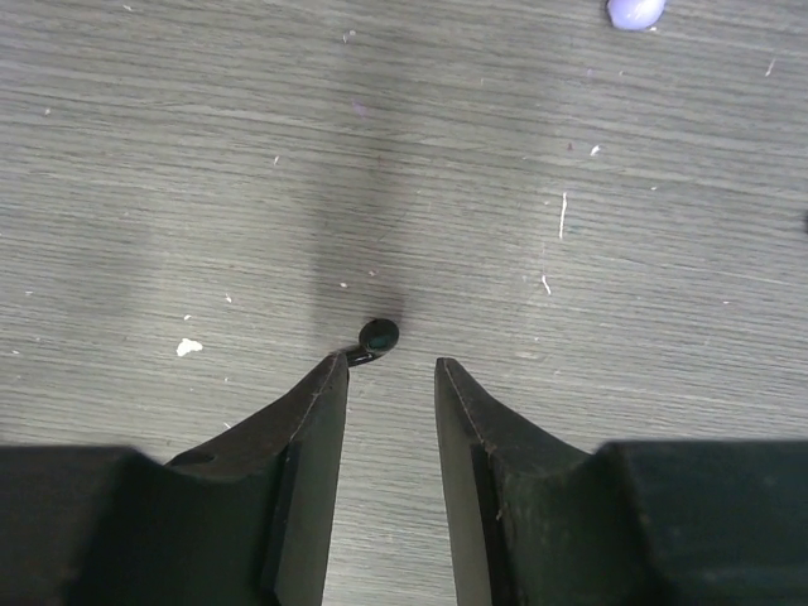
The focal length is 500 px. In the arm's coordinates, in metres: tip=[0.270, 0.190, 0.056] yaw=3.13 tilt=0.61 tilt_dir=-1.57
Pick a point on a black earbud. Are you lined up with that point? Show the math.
Black earbud: at (380, 333)
Where the gripper would land if lowered vertically: (392, 325)
Error right in the picture ≈ -0.005 m
Error up in the picture ≈ -0.003 m
Picture right, in the arm's axes = (cos(yaw), sin(yaw)) = (cos(3.13), sin(3.13)) = (-1.000, 0.012)
Picture up, in the arm's axes = (-sin(yaw), cos(yaw)) = (-0.012, -1.000)
Move = error right × picture right + error up × picture up = -0.005 × (-1.000, 0.012) + (-0.003) × (-0.012, -1.000) = (0.005, 0.003) m
New position = tip + move = (0.270, 0.190) + (0.005, 0.003) = (0.275, 0.193) m
Length of the move = √(0.005² + 0.003²) = 0.006 m
Lined up (within 0.02 m)? 0.006 < 0.02, so yes
